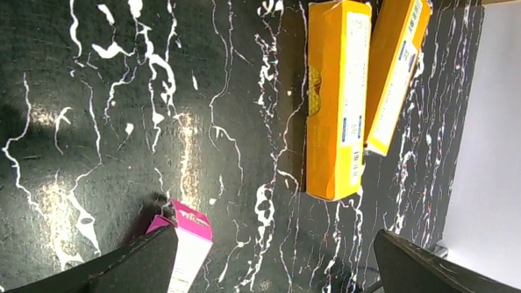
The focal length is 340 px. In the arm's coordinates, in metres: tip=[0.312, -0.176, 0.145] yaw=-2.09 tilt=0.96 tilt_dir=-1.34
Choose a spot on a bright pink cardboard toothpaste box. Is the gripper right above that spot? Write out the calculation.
Bright pink cardboard toothpaste box: pixel (194, 229)
Where the gripper would land: (139, 183)
Error right in the image ≈ 0.023 m
Error up in the image ≈ -0.032 m
Image right, in the arm's axes = (cos(yaw), sin(yaw)) = (cos(-2.09), sin(-2.09)) = (-0.496, -0.868)
Image up, in the arm's axes = (-sin(yaw), cos(yaw)) = (0.868, -0.496)
Move = error right × image right + error up × image up = 0.023 × (-0.496, -0.868) + (-0.032) × (0.868, -0.496) = (-0.039, -0.004) m
Goal = tip + move = (0.312, -0.176) + (-0.039, -0.004) = (0.273, -0.180) m
Distance to move = √((-0.039)² + (-0.004)²) = 0.039 m
Lined up (within 0.02 m)? 0.039 ≥ 0.02, so no
